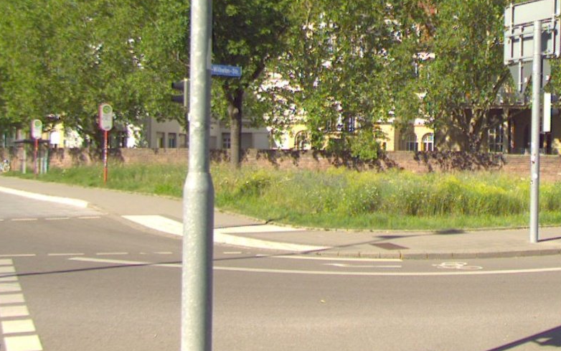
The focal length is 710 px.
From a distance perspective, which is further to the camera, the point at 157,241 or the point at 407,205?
the point at 407,205

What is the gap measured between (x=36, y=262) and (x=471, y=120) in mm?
38210

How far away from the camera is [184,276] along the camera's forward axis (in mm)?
9594

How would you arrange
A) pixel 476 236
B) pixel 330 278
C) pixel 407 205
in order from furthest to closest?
pixel 407 205 → pixel 476 236 → pixel 330 278

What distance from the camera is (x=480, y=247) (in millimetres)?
13439

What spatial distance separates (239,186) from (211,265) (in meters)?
10.8

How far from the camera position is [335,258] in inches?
480

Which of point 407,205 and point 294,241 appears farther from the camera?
point 407,205

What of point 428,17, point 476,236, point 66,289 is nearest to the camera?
point 66,289

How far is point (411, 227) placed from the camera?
1602 centimetres

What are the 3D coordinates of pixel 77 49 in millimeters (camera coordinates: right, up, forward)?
(-14097, 8577, 52327)

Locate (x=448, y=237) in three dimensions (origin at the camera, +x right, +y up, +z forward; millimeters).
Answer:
(3555, -1268, 14784)

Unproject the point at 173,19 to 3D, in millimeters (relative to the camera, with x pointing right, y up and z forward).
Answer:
(-4023, 5793, 28127)

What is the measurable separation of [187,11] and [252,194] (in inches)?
400

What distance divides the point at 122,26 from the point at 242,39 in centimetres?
2702

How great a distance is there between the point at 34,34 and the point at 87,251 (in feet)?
160

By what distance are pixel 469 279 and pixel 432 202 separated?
8202 millimetres

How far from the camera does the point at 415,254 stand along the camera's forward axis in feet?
42.6

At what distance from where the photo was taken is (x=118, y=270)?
10.1m

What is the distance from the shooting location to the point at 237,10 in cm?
2914

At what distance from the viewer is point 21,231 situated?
14599 mm

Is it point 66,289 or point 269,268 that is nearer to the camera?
point 66,289

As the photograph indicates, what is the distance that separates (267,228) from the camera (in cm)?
1580
